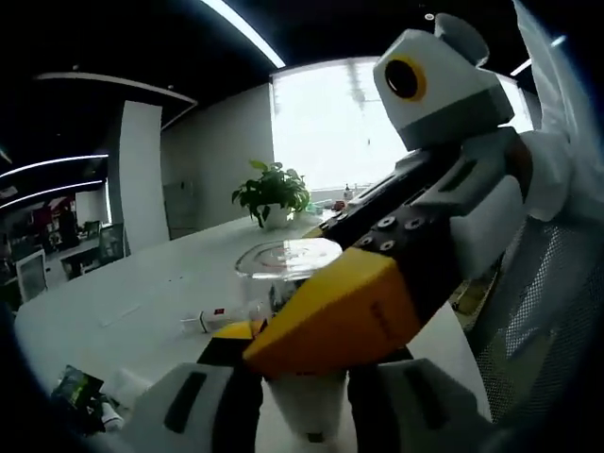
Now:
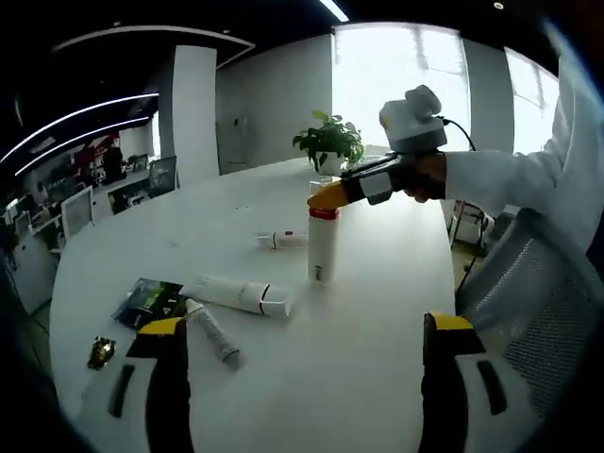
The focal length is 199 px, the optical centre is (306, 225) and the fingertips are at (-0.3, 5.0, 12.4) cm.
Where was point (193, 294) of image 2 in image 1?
[112, 395]
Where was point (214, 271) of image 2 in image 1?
[134, 365]
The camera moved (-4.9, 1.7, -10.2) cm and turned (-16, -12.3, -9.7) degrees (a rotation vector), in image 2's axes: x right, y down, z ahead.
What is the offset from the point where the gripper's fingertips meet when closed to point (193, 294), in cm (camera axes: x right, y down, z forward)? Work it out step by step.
Same point in image 1: (112, 395)
Lens distortion: too large to triangulate
Estimated depth ≈ 26.2 cm
Right of the camera ≈ -17.6 cm
Down from the camera ≈ 10.9 cm
Offset = (right, down, depth) − fingertips = (-17.6, 10.9, 26.2) − (-0.3, 5.0, 12.4) = (-17.3, 5.9, 13.8) cm
If I closed now, would that point be between the fingertips? no
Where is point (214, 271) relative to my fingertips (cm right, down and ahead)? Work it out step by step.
Same point in image 1: (134, 365)
Lens distortion: too large to triangulate
Estimated depth ≈ 32.9 cm
Right of the camera ≈ -16.7 cm
Down from the camera ≈ 8.3 cm
Offset = (right, down, depth) − fingertips = (-16.7, 8.3, 32.9) − (-0.3, 5.0, 12.4) = (-16.4, 3.3, 20.5) cm
If I closed now, would that point be between the fingertips? no
